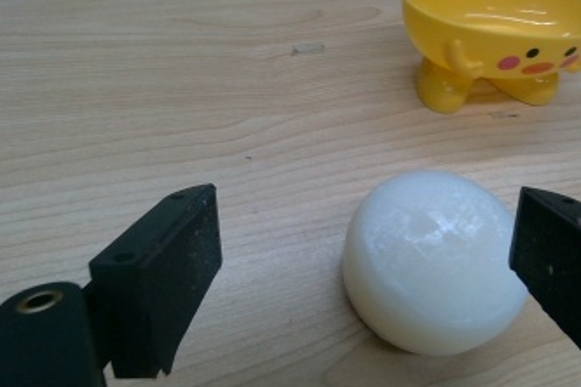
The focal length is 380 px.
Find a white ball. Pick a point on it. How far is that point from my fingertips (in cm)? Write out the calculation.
Where the fingertips would meet: at (362, 210), depth ≈ 11.4 cm
White ball: at (437, 262), depth ≈ 12.2 cm
Ahead = object depth − fingertip depth = 12.2 − 11.4 = 0.8 cm
Right of the fingertips ≈ 2.5 cm
Down from the fingertips ≈ 1.8 cm
Total distance = √(ahead² + right² + down²) = √(0.8² + 2.5² + 1.8²) = 3.2 cm
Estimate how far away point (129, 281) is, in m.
0.061
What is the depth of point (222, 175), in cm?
17.9
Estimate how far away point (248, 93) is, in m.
0.211
